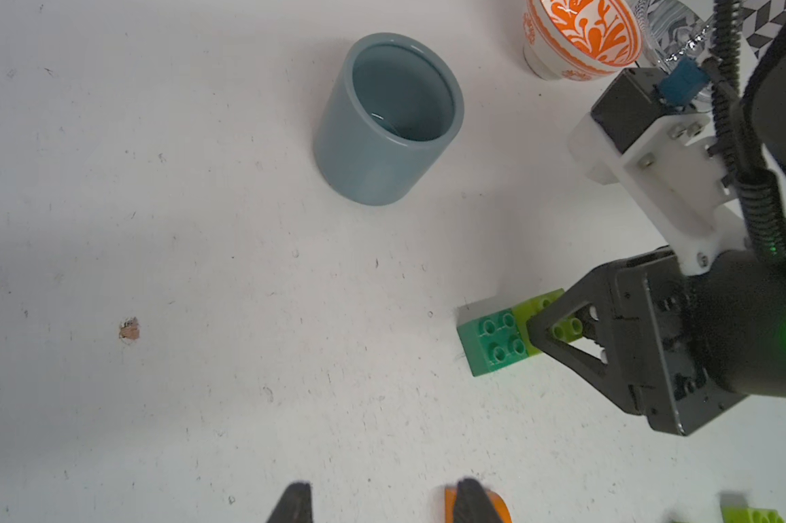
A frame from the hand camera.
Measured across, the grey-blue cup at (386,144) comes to 0.071 m.
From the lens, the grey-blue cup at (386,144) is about 0.254 m away.
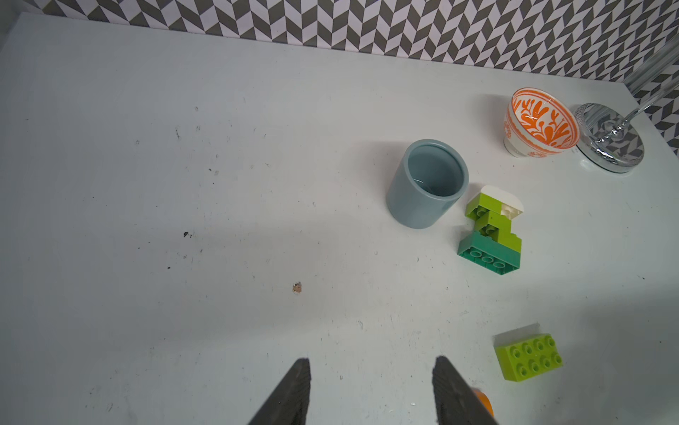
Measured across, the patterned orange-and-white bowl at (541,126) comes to 0.119 m.
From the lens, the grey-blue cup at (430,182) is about 0.313 m away.
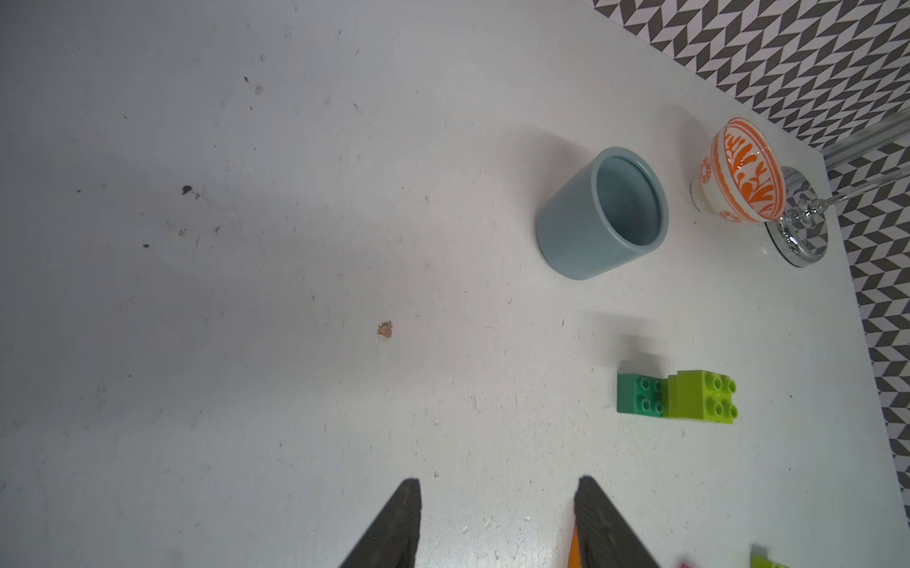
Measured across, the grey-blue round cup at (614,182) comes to 0.070 m.
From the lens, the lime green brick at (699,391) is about 0.242 m away.
